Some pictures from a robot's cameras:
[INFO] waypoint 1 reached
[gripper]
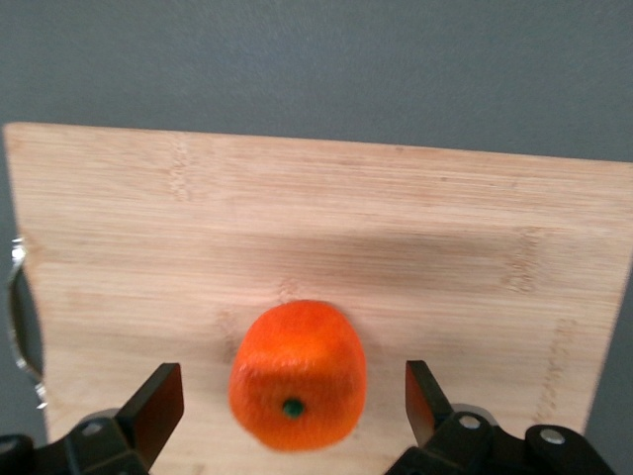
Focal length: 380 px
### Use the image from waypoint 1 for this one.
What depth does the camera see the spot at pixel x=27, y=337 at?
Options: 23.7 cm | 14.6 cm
23.7 cm

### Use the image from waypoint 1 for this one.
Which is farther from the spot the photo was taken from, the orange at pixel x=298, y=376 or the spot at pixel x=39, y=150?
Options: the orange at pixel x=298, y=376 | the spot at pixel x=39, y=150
the spot at pixel x=39, y=150

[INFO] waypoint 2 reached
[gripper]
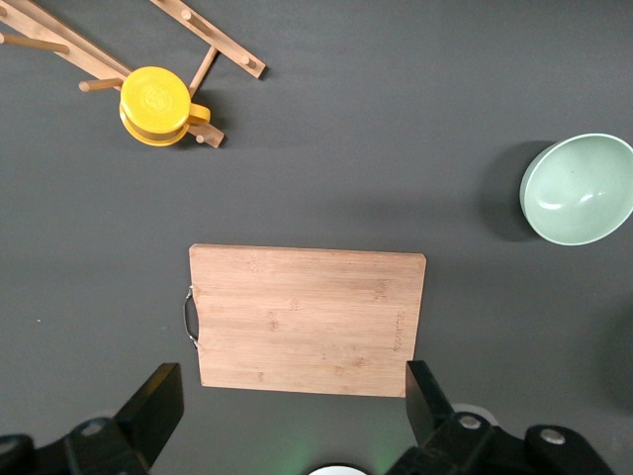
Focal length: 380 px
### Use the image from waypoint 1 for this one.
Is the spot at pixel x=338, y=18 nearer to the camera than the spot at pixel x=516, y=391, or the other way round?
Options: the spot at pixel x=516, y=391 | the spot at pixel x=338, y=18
the spot at pixel x=338, y=18

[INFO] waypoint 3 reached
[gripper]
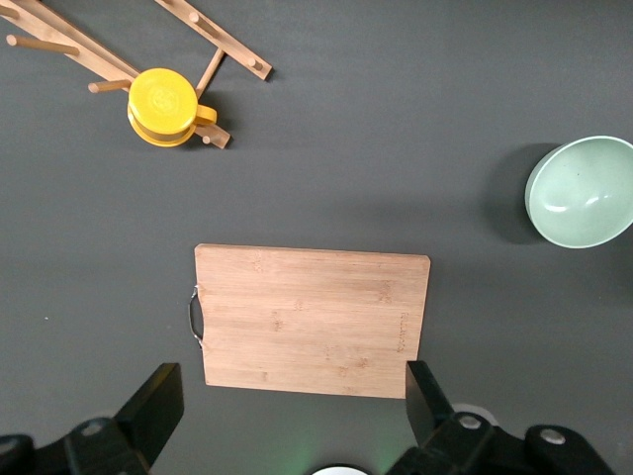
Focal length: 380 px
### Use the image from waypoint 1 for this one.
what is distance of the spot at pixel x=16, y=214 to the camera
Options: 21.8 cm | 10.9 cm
21.8 cm

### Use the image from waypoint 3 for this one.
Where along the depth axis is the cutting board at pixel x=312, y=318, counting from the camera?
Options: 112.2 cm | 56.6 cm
56.6 cm

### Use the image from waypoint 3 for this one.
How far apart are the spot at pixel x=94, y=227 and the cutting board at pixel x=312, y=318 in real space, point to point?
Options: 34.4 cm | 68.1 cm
34.4 cm

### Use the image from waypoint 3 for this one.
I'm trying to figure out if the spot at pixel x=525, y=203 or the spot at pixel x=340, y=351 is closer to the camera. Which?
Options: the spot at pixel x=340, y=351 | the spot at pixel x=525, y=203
the spot at pixel x=525, y=203

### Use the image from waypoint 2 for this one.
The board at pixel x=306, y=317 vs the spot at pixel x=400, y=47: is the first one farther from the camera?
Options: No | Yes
Yes

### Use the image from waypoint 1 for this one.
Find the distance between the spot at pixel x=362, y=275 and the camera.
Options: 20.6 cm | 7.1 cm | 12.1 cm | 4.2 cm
20.6 cm

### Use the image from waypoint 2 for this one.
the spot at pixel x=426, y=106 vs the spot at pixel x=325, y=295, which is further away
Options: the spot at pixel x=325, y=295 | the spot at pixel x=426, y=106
the spot at pixel x=325, y=295

